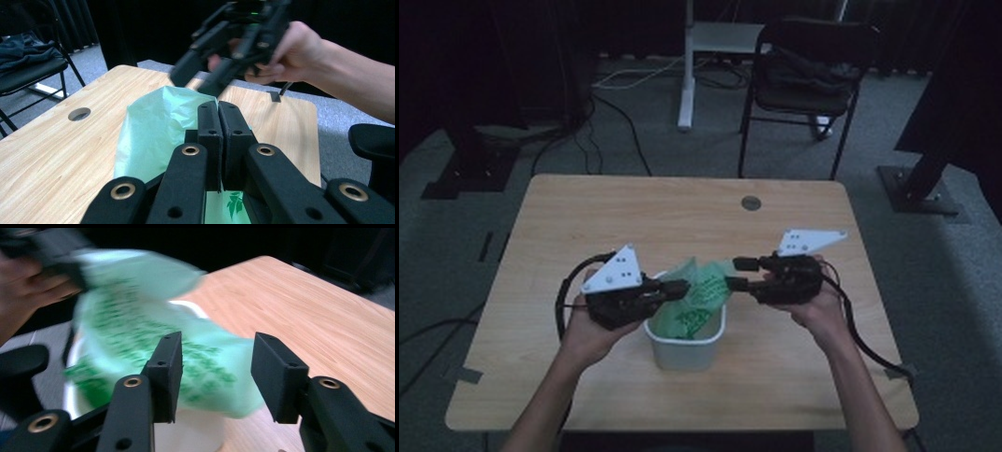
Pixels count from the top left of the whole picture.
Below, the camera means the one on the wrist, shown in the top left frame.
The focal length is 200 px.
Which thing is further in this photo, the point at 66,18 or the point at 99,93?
the point at 66,18

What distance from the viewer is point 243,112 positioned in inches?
18.36

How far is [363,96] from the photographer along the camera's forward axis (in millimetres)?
284

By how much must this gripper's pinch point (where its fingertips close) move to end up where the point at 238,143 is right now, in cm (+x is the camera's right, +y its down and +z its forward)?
(0.5, 0.5, -3.7)

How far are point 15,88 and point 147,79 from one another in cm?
78.9

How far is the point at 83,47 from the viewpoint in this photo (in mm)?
2235

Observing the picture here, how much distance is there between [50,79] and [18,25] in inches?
38.67

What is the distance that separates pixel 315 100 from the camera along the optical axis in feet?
4.757

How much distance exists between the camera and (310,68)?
262mm

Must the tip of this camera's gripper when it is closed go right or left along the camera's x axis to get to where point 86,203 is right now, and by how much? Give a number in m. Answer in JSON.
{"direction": "left", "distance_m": 0.179}

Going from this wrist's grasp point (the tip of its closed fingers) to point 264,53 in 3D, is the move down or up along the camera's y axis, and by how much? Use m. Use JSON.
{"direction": "up", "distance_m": 0.059}

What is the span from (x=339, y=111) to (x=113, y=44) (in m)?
1.602

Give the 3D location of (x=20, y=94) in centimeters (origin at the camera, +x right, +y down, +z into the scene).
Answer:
(-141.3, -13.7, 161.0)

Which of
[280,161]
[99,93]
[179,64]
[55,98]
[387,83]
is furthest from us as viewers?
[55,98]

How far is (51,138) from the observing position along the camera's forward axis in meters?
0.412

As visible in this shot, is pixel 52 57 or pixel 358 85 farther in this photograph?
pixel 52 57

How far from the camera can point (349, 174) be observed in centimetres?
98.8

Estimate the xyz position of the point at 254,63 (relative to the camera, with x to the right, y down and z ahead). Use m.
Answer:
(0.052, -0.043, 0.181)

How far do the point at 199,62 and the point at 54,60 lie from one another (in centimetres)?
118.9

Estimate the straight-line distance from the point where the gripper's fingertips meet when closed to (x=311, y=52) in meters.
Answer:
0.195

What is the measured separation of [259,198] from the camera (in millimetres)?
67

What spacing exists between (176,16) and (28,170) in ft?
3.782

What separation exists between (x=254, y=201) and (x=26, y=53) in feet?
4.353

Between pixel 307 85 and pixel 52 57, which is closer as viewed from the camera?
pixel 52 57

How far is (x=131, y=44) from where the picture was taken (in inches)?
55.94

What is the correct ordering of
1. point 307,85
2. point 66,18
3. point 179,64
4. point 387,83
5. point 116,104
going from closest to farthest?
point 179,64
point 387,83
point 116,104
point 307,85
point 66,18

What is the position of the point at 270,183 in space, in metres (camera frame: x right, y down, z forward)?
(0.020, 0.020, 0.055)
